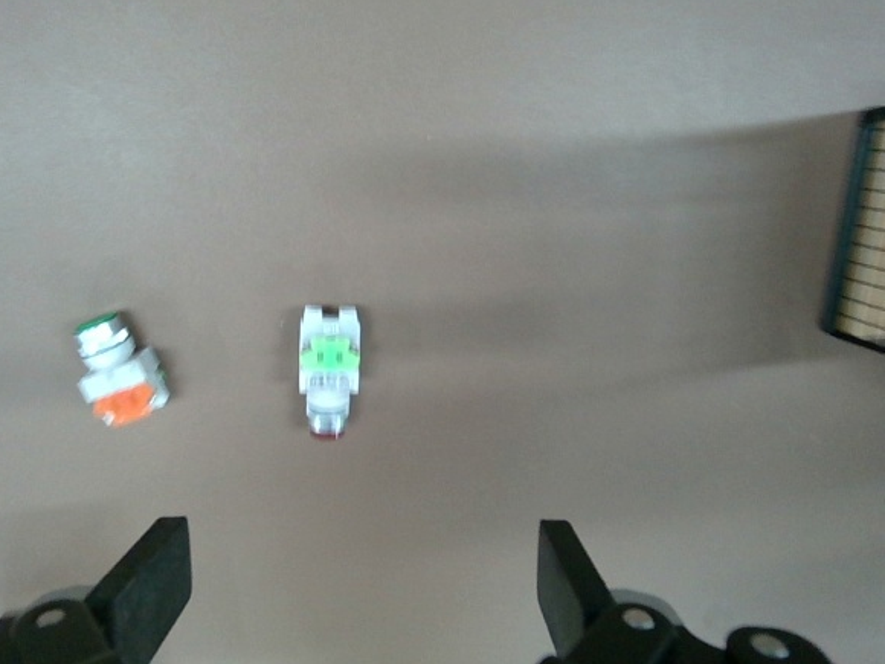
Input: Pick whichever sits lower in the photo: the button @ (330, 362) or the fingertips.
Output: the fingertips
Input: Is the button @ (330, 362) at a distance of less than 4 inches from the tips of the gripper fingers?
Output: no
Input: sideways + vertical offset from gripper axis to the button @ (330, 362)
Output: left by 1.3 inches and up by 1.0 inches
